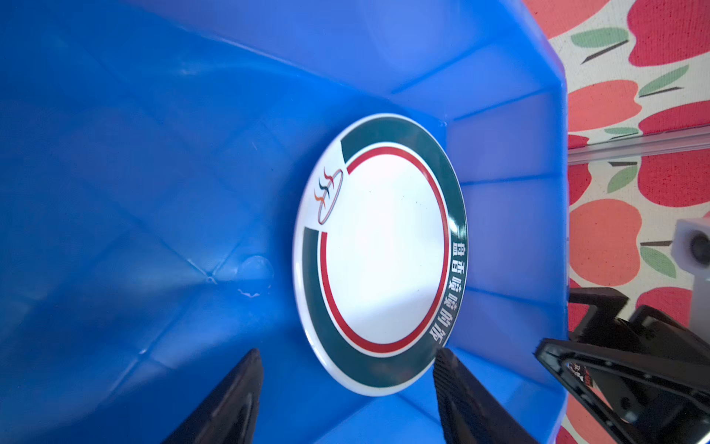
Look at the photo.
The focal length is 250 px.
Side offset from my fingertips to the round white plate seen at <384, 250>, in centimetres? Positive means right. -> +2.8
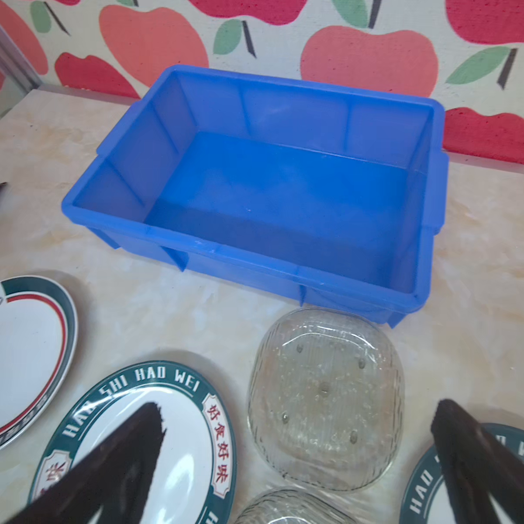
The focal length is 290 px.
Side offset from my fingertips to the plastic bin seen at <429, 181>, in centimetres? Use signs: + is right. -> +13.1
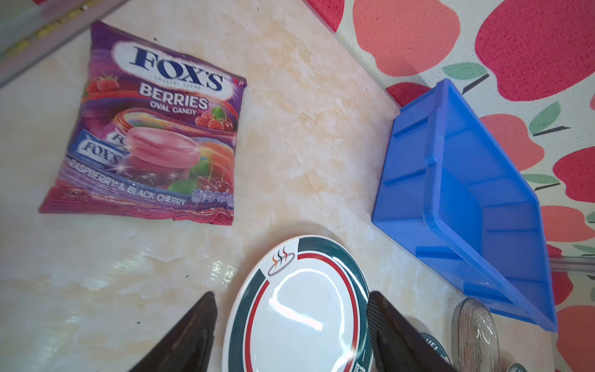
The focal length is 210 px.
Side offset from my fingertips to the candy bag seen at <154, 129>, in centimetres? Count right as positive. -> -11.2
